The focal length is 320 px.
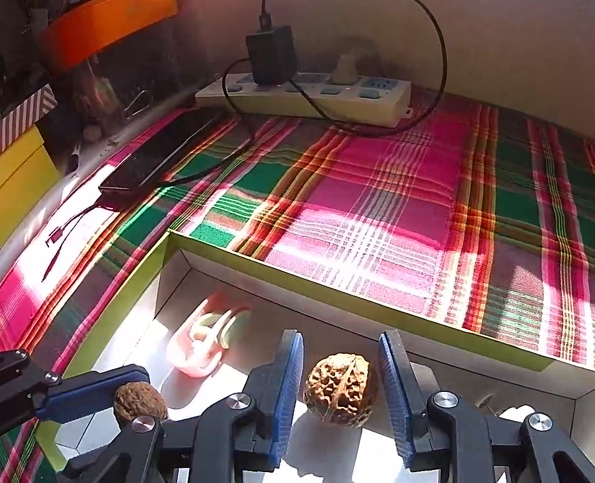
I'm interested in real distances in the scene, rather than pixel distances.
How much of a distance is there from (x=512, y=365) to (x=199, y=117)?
0.376 meters

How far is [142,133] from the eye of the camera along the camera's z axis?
0.391m

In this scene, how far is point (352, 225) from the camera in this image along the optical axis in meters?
0.203

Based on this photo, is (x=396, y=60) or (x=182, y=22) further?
(x=182, y=22)

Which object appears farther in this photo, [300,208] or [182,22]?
[182,22]

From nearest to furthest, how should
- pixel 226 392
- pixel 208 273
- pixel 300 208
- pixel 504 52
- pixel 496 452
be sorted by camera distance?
pixel 496 452, pixel 226 392, pixel 208 273, pixel 300 208, pixel 504 52

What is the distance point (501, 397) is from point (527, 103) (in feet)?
1.129

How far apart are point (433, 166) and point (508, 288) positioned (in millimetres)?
121

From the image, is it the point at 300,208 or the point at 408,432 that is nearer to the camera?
the point at 408,432

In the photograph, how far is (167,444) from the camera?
6.5cm

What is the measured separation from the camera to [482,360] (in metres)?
0.114

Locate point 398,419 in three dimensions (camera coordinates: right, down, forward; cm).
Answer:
(2.7, 5.0, 7.6)

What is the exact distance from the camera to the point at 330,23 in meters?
0.340

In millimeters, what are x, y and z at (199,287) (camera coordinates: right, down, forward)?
(-60, 27, 188)

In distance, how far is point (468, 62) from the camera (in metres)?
0.291

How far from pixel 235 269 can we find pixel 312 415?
8.3 centimetres

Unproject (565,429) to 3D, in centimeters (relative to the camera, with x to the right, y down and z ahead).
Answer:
(12.5, 8.9, 9.1)

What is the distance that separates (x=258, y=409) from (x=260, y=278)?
86mm

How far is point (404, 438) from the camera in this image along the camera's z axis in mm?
67

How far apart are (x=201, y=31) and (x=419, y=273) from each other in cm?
50.8

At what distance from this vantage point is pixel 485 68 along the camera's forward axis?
284 mm

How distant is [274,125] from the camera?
1.035 feet

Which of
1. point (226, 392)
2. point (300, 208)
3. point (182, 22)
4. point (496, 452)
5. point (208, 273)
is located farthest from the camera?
point (182, 22)
